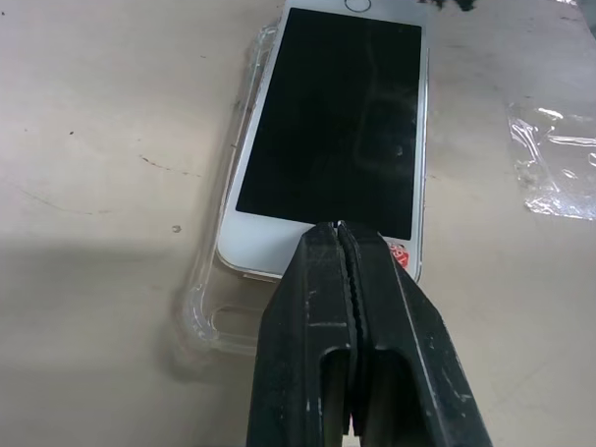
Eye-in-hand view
Question: Estimate depth: pixel x=379, y=318. (in mm) Leave out the unit.
Answer: 62

Question: Now determine: pixel x=20, y=107 or pixel x=184, y=338, which is farther from the camera?
Answer: pixel x=20, y=107

Question: What's the camera's distance to pixel x=342, y=202? (in mm) Leave out the unit.
Answer: 110

Question: Need to know if pixel x=113, y=307 is further from the camera than pixel x=406, y=43. True or false?
Answer: false

